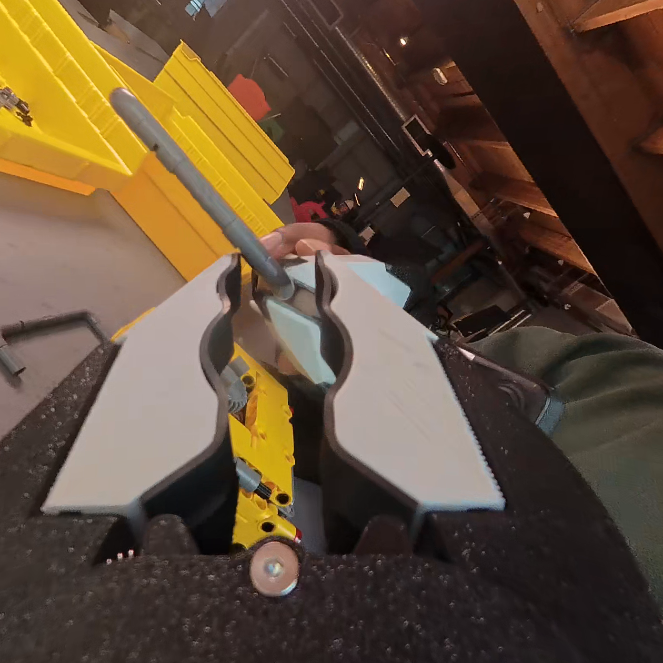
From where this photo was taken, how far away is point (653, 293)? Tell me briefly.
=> Maybe 459.5 cm.
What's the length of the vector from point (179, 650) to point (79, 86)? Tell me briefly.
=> Approximately 52.1 cm.
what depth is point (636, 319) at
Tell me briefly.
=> Looks like 483.1 cm.
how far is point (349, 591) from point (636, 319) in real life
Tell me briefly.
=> Best guess: 571.2 cm.
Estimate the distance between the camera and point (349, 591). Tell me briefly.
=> Depth: 5.3 cm.
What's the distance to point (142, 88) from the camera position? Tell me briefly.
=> Looks like 52.0 cm.
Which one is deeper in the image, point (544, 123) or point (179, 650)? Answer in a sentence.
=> Point (544, 123), it's more distant.
